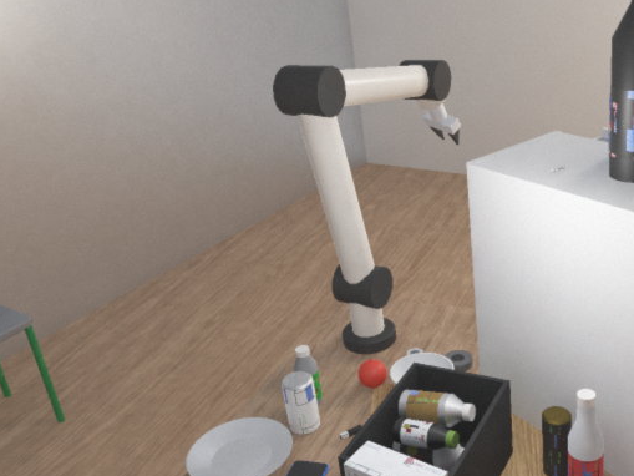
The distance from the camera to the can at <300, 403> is 1.57 m.
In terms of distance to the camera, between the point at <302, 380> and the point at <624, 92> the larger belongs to the point at <302, 380>.
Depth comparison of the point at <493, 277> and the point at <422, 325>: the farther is the point at <422, 325>.
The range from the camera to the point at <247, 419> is 1.65 m.
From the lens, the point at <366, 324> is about 1.85 m away.
